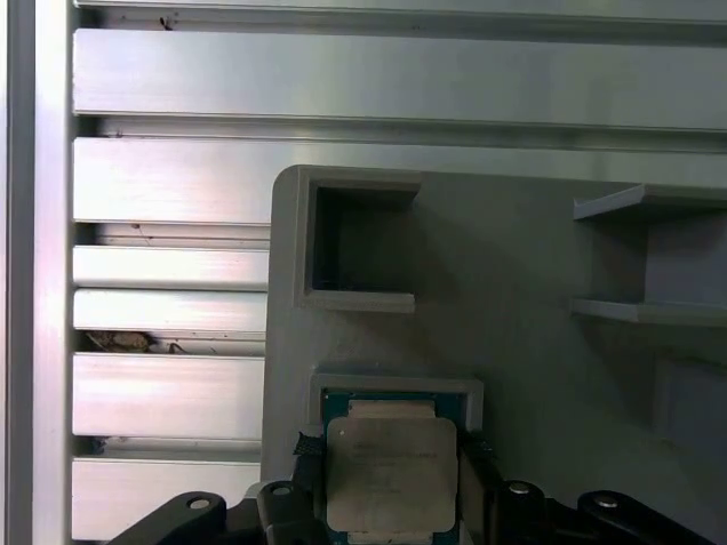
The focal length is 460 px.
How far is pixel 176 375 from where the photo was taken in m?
0.17

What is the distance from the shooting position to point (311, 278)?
124 millimetres

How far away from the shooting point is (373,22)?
168 mm

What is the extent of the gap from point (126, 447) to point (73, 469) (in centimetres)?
1.9

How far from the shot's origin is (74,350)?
169mm

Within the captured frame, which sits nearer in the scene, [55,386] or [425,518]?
[425,518]

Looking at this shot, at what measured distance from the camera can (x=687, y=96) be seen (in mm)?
168

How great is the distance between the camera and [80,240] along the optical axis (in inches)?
6.67

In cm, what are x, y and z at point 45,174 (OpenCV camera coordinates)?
(-11.8, -3.6, 16.6)

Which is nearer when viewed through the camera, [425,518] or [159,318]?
[425,518]

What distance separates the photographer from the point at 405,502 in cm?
14.7

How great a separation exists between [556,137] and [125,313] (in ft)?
0.57

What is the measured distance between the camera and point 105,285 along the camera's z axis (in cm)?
16.8

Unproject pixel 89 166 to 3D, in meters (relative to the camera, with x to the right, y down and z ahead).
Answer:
(-0.101, -0.039, 0.166)

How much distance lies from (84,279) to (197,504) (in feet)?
0.35

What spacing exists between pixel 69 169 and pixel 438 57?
0.14m

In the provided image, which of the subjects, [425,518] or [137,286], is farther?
[137,286]

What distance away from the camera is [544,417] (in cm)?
16.2

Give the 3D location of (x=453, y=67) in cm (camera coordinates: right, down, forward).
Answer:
(3.3, -7.5, 16.7)

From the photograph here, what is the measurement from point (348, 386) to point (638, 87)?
6.00 inches
